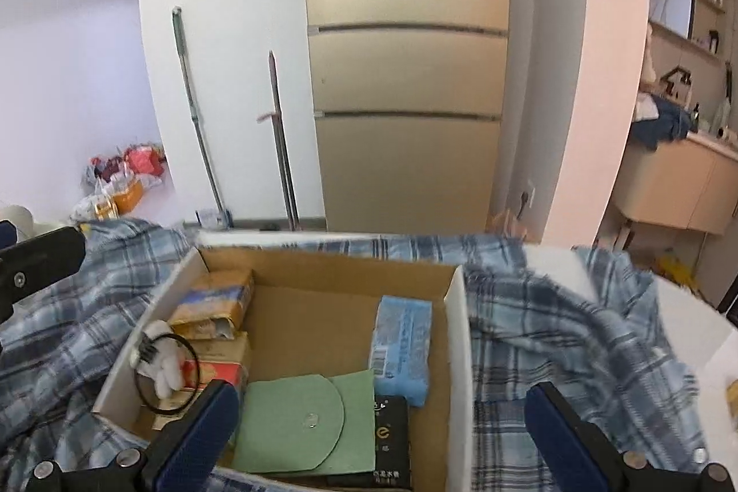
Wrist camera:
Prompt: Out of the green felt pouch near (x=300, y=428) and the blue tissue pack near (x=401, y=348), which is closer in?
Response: the green felt pouch

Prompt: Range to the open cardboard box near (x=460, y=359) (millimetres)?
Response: 226 mm

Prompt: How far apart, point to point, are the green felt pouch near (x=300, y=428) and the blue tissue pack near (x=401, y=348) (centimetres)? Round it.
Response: 9 cm

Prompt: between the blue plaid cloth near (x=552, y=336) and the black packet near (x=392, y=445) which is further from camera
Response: the blue plaid cloth

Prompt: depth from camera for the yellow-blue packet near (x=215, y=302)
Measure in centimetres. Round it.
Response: 25 cm

